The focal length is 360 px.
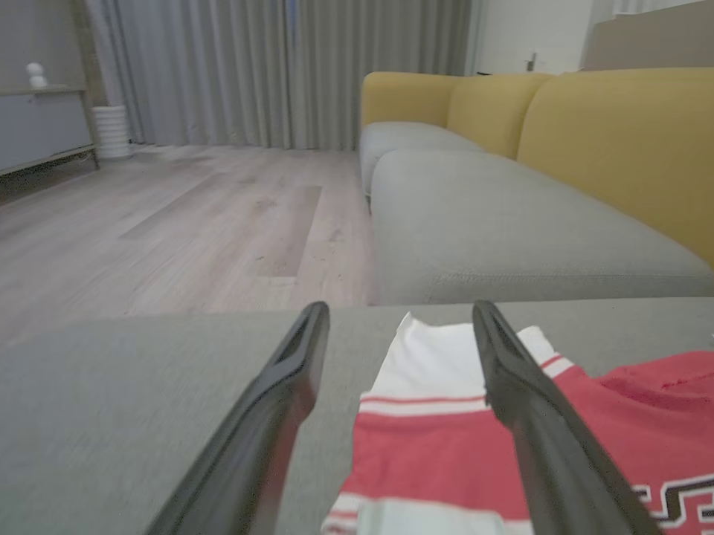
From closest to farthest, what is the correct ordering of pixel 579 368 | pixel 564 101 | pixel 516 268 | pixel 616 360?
pixel 579 368
pixel 616 360
pixel 516 268
pixel 564 101

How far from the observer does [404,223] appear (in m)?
0.740

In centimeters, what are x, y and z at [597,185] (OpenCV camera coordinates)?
(67.5, -23.4, 95.9)

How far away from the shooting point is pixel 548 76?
1.403 meters

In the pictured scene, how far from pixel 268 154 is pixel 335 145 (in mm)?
662

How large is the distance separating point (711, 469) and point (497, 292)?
1.180 feet

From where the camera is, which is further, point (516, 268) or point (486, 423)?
point (516, 268)

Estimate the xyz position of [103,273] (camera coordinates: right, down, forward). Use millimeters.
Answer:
(-806, 19, 1233)

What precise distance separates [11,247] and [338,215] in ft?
4.062

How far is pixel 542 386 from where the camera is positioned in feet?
0.232

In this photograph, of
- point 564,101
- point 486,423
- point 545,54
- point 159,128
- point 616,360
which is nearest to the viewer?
point 486,423

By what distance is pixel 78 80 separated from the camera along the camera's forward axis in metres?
2.674

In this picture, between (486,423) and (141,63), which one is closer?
(486,423)

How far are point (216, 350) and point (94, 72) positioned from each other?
10.414 ft

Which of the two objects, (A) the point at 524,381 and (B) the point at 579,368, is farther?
(B) the point at 579,368

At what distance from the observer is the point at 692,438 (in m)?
0.195

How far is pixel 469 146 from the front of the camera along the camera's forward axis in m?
1.642

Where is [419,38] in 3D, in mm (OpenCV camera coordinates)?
(532, -1970, 3124)

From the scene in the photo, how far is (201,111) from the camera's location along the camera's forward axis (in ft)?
11.047

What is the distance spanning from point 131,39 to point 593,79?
351.4 cm

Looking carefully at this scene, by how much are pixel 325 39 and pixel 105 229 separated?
2.477m

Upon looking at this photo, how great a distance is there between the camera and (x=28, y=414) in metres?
0.257

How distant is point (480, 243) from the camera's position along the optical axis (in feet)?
1.918
